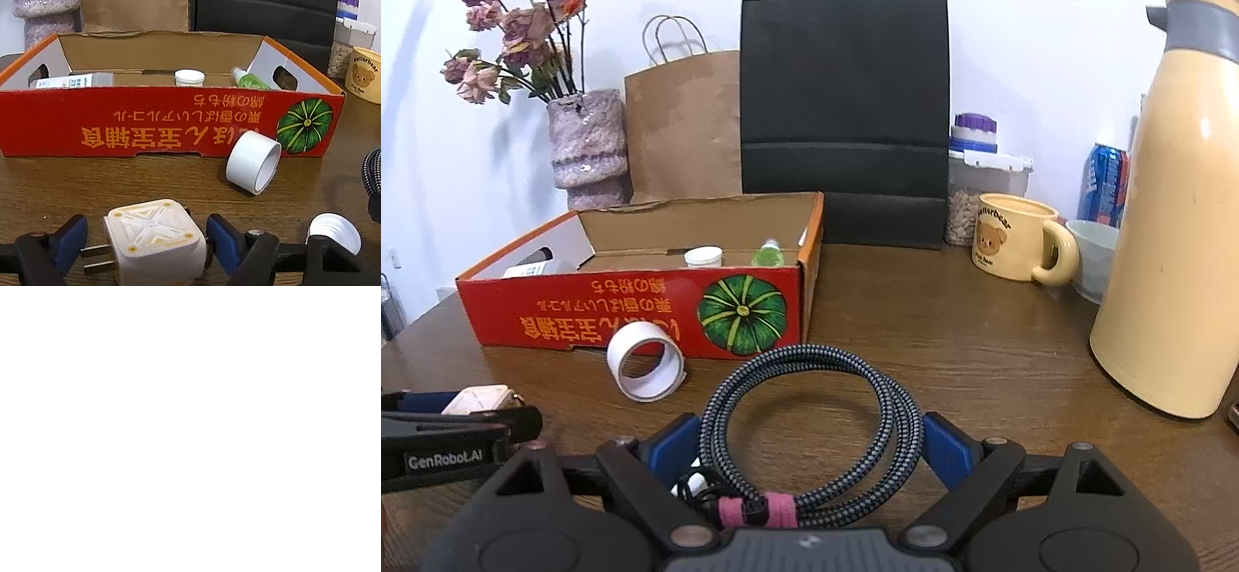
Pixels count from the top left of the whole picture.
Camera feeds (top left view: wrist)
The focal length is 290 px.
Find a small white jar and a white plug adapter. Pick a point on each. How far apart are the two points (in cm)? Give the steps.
Small white jar: at (189, 78), depth: about 37.3 cm
White plug adapter: at (155, 252), depth: about 11.3 cm
Offset in the image plane: about 14.4 cm
Depth offset = 37.3 - 11.3 = 26.0 cm
Straight-line distance = sqrt(offset in the image plane^2 + depth offset^2) = sqrt(14.4^2 + 26.0^2) = 29.7 cm
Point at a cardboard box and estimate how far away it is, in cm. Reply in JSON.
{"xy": [165, 130], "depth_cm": 23.5}
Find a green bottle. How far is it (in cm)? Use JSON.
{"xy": [250, 80], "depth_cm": 33.8}
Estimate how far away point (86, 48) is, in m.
0.41
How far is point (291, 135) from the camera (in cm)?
23.6
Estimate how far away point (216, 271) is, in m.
0.16
